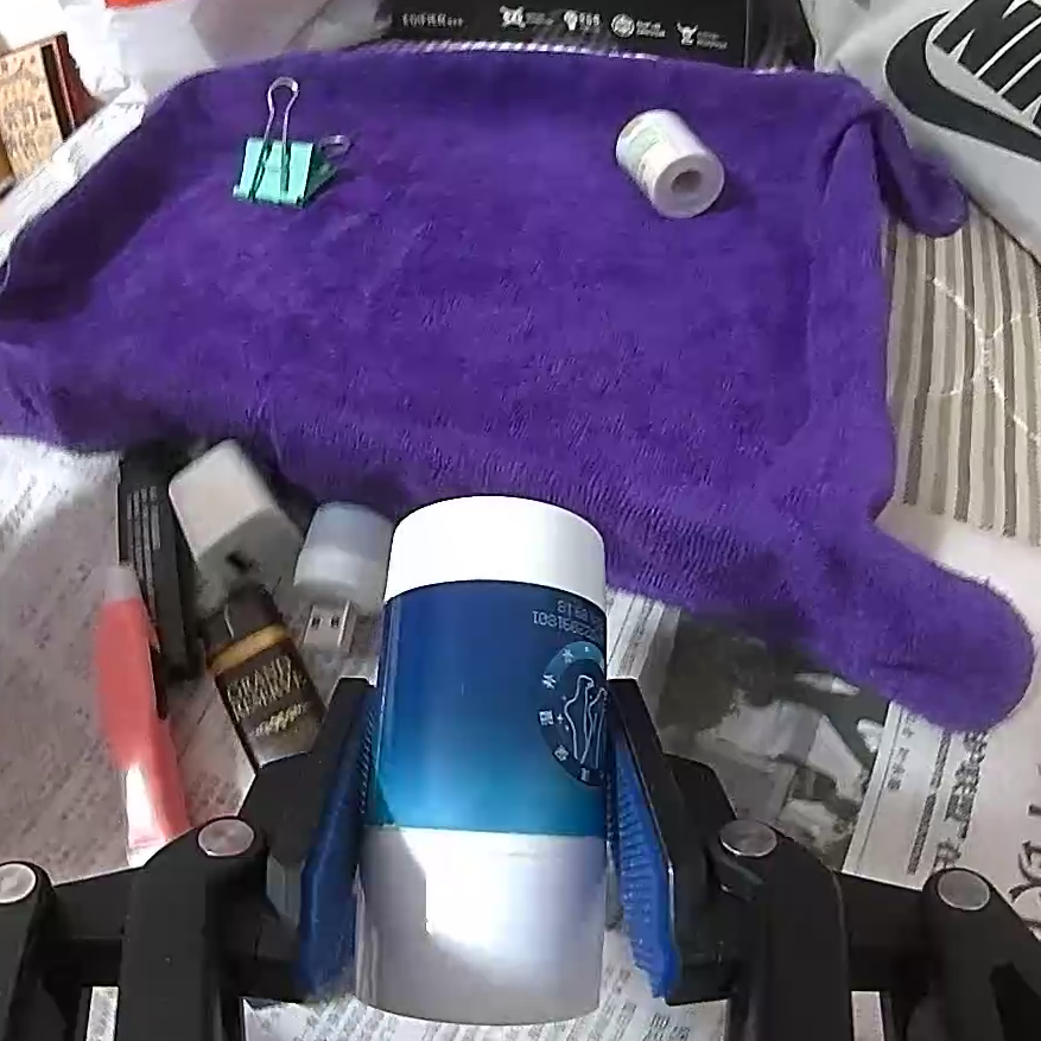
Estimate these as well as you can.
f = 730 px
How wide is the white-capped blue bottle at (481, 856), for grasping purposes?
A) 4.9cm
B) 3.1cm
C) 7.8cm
B
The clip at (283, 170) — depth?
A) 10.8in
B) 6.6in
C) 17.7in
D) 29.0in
A
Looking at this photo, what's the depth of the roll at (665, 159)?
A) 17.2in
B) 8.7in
B
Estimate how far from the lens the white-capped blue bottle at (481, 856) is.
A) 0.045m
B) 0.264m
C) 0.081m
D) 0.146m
C
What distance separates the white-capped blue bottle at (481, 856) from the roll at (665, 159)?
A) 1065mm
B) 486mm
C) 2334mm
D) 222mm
D
